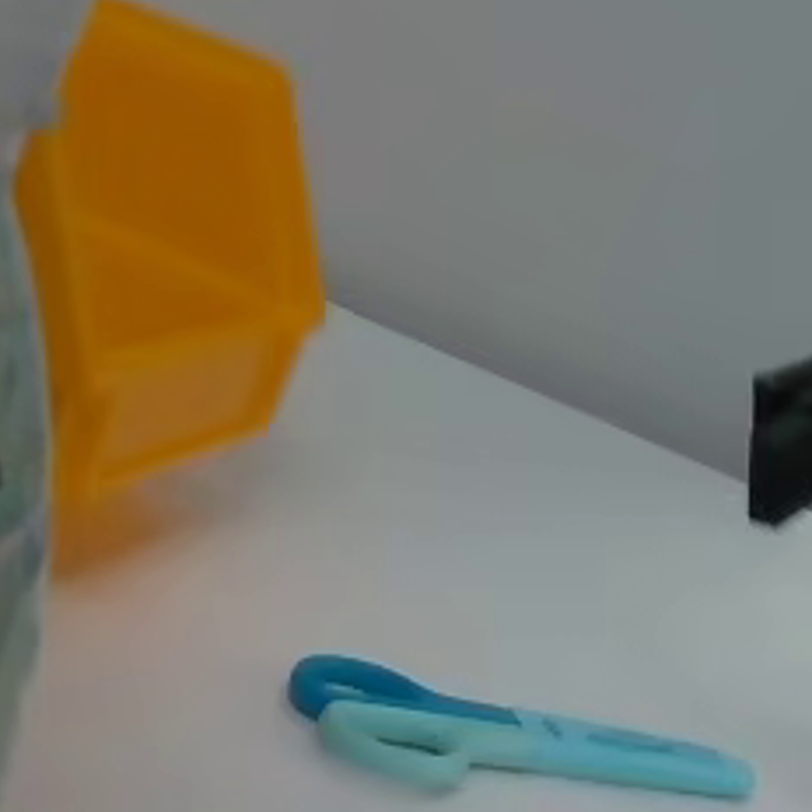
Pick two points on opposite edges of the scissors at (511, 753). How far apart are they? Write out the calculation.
Actual span ≈ 10.0 cm
Edge pixels: (287, 698), (685, 797)
Span in the image = √((685 − 287)² + (797 − 698)²) = 410 px
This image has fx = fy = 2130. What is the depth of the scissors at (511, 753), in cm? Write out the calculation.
Depth = focal length × actual span ÷ span in the image = 2130 × 10.0 ÷ 410 = 52.0 cm
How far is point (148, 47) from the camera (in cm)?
57.6
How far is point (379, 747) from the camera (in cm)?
46.6
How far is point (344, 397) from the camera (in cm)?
74.0
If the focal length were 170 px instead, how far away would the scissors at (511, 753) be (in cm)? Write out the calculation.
Depth = focal length × actual span ÷ span in the image = 170 × 10.0 ÷ 410 = 4.1 cm
